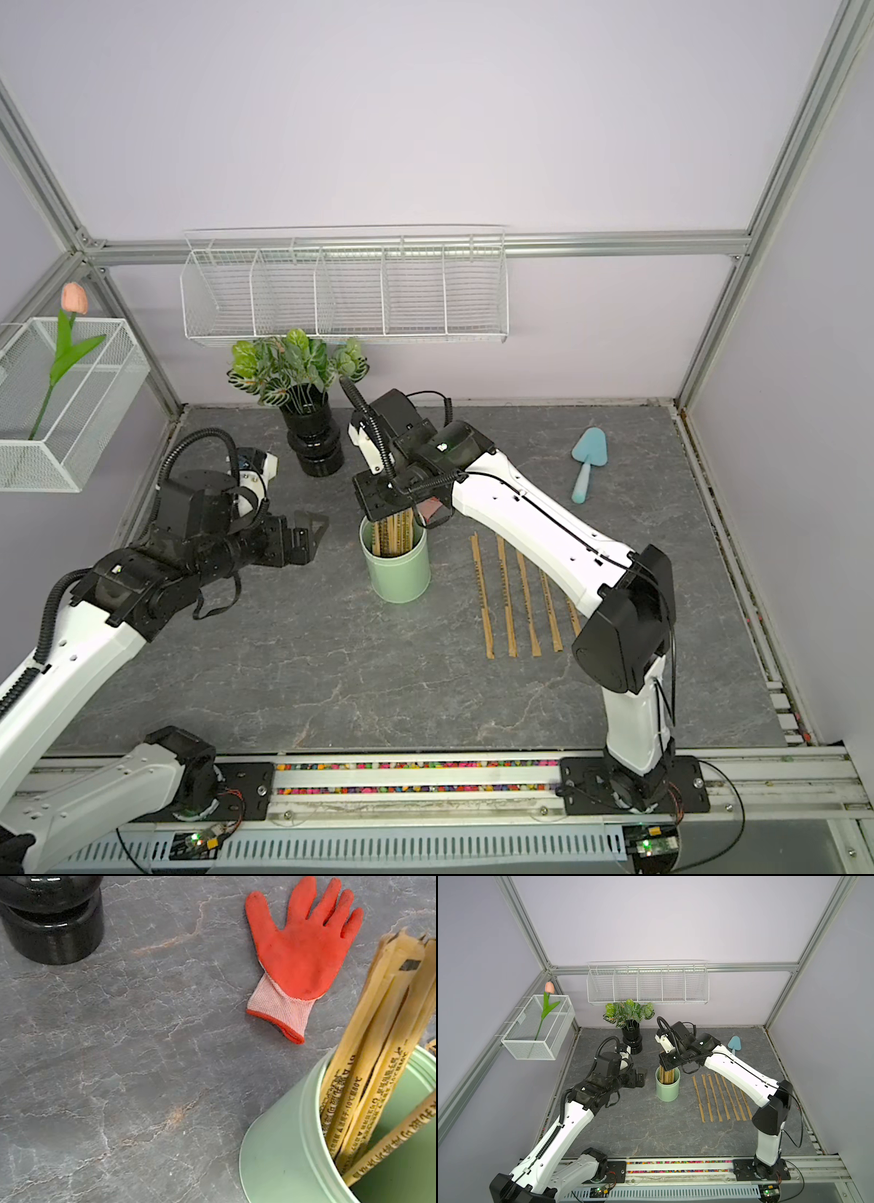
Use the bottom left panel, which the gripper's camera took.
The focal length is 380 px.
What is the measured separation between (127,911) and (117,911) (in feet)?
0.033

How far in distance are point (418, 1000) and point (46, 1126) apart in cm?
28.5

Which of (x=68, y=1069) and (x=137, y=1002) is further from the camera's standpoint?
(x=137, y=1002)

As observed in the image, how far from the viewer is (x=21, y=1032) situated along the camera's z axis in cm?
34.3

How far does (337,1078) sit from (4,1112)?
0.262m

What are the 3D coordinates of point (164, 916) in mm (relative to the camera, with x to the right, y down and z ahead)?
(-59, -128, 428)

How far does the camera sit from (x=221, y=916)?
0.446 m

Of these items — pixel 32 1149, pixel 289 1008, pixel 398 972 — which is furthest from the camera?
pixel 289 1008

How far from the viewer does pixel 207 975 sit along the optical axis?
408mm

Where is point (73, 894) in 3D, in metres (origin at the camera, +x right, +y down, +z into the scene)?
(-0.114, -0.107, 0.309)

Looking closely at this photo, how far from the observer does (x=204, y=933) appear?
0.430 metres

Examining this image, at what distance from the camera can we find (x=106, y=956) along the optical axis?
0.392m

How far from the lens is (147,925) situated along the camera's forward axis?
41.9 cm

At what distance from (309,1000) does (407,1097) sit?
18.1cm

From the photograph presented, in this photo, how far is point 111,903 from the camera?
42.1 centimetres

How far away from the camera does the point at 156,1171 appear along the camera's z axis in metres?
0.317

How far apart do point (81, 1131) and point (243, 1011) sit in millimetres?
190

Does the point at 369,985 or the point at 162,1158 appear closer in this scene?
the point at 369,985

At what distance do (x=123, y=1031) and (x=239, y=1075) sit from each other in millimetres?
117

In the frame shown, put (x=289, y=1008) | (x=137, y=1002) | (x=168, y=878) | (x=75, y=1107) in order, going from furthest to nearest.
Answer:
1. (x=168, y=878)
2. (x=289, y=1008)
3. (x=137, y=1002)
4. (x=75, y=1107)

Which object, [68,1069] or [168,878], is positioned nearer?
[68,1069]

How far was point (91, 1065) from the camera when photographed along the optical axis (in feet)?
1.126

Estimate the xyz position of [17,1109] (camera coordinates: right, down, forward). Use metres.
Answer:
(-0.163, 0.054, 0.316)
